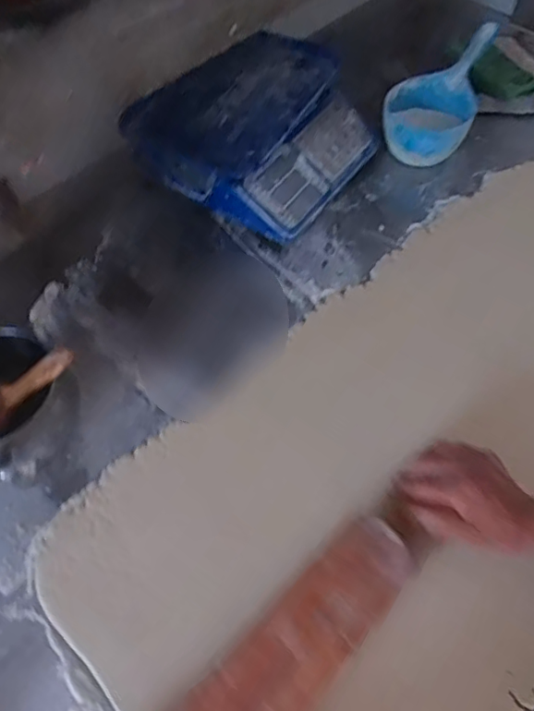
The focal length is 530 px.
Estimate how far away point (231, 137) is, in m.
0.719
